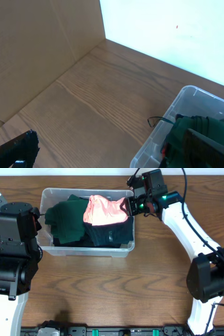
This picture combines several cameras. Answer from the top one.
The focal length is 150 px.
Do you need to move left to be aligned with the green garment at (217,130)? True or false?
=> False.
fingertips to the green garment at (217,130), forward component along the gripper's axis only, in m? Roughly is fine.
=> Approximately 0.16 meters.
